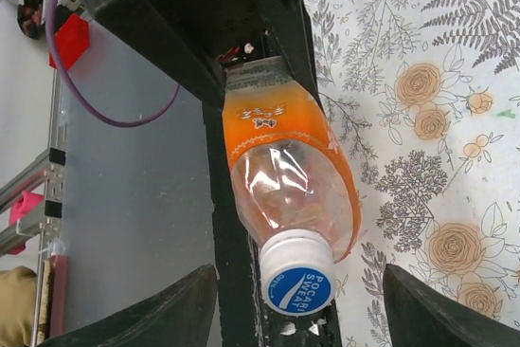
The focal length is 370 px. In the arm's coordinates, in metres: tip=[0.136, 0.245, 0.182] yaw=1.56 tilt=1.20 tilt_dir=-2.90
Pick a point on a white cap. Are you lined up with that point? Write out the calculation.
White cap: at (295, 258)
Where the gripper would land if lowered straight down: (299, 272)
Error right in the picture ≈ 0.005 m
Error up in the picture ≈ 0.004 m
Picture right, in the arm's axes = (cos(yaw), sin(yaw)) = (cos(1.56), sin(1.56)) = (0.011, 1.000)
Picture up, in the arm's axes = (-sin(yaw), cos(yaw)) = (-1.000, 0.011)
Move = error right · picture right + error up · picture up = 0.005 · (0.011, 1.000) + 0.004 · (-1.000, 0.011) = (-0.004, 0.005) m
Goal = tip + move = (0.136, 0.245) + (-0.004, 0.005) = (0.132, 0.250) m
Length of the move = √((-0.004)² + 0.005²) = 0.006 m
Lined up (within 0.02 m)? 0.006 < 0.02, so yes
